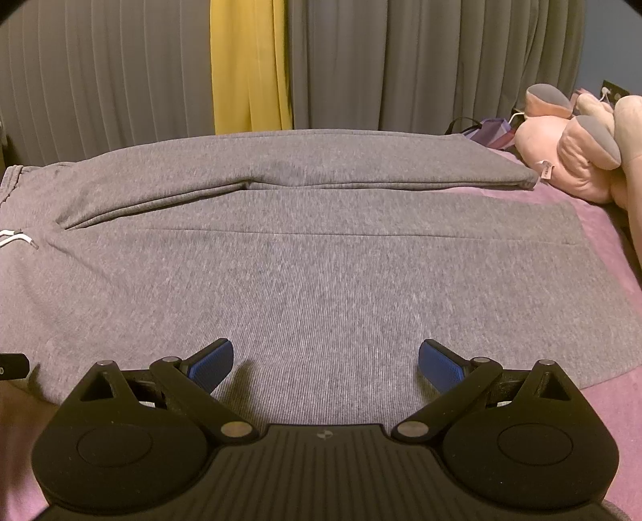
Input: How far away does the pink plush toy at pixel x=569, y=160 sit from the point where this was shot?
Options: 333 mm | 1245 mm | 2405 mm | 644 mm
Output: 333 mm
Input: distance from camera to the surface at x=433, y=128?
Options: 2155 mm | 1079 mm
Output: 1079 mm
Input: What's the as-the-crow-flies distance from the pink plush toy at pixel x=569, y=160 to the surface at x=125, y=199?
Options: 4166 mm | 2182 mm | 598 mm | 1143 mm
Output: 598 mm
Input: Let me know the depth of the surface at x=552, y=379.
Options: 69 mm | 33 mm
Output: 69 mm
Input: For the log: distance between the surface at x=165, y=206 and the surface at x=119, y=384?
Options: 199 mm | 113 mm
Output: 199 mm
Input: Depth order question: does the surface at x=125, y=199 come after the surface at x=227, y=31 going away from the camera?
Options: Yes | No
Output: No
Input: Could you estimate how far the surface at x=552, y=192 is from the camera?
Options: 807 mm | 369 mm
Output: 369 mm
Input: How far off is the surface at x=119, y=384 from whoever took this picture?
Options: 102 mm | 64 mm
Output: 64 mm
